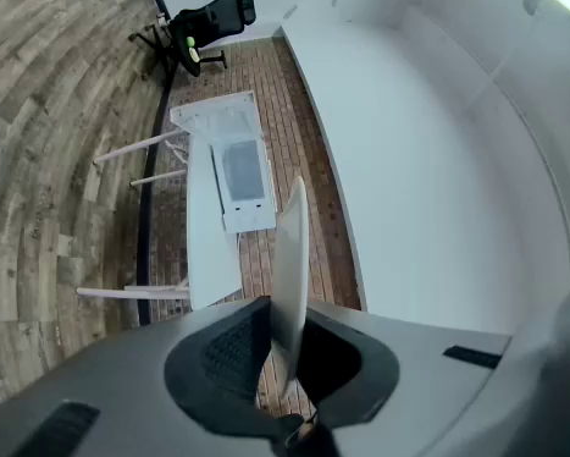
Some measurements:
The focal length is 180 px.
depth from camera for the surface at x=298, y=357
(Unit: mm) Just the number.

88

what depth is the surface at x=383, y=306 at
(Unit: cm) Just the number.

99.6

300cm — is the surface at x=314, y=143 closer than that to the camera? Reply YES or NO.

YES

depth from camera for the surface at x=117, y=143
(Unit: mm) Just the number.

943

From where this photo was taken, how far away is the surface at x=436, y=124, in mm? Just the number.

1224

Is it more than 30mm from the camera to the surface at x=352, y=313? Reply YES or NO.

YES

